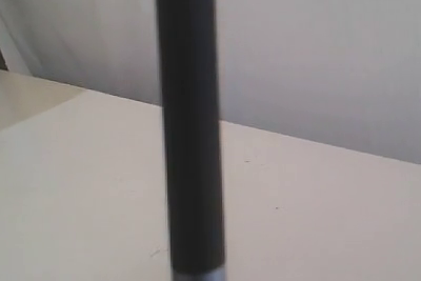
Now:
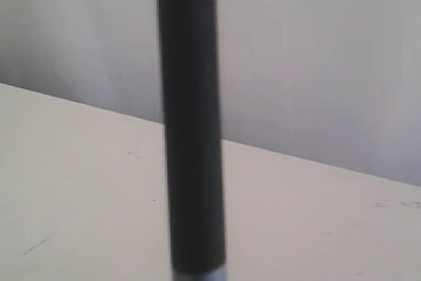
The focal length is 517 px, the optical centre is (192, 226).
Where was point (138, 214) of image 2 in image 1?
[260, 221]
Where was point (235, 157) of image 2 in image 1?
[359, 166]
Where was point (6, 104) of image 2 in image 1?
[121, 115]
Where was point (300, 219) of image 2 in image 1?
out of view
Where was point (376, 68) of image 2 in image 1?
out of view
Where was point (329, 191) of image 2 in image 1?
out of view
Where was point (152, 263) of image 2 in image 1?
[279, 270]
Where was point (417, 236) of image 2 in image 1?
out of view
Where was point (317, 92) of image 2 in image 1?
out of view
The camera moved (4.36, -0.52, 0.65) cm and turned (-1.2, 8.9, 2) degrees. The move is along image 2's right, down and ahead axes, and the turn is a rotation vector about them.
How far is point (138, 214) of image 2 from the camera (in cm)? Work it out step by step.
Same point in image 1: (260, 221)
Lens distortion: small
Without the rotation = (260, 221) rotated by (1.2, -8.9, -2) degrees = (179, 209)
Shift in x = 179 - 138 = 41 px
Pixels from centre = 179 - 192 = -13 px
Depth = (focal length * move right - pixels from centre * move ahead) / shift = (517 * 4.36 - (-13) * 0.65) / 41 = (2254.12 - (-8.45)) / 41 = 2262.57 / 41 = 55.2 cm
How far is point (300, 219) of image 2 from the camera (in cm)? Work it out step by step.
Same point in image 1: out of view, so can't triangulate
Estimated depth ~ 48.1 cm
